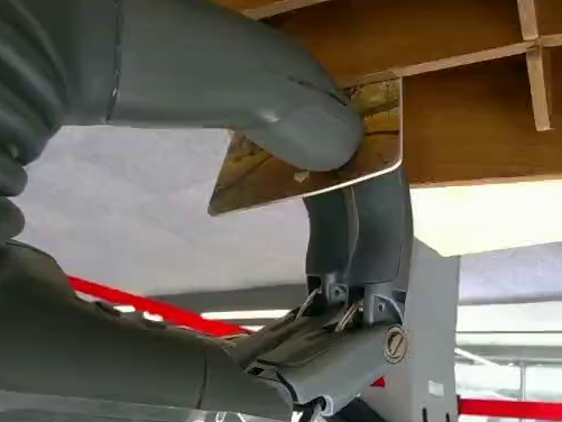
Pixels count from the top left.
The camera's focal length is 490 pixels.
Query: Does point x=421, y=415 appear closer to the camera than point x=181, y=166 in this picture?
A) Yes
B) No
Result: A
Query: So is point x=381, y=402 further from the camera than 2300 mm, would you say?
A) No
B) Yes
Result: A
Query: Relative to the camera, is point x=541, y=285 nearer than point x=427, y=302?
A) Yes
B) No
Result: B
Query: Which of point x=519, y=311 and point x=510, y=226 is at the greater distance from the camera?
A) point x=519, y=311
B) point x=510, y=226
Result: A
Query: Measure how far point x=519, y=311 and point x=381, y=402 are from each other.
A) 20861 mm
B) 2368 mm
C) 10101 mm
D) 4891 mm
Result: B
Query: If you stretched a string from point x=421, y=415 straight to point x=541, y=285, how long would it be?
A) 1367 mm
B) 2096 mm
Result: B
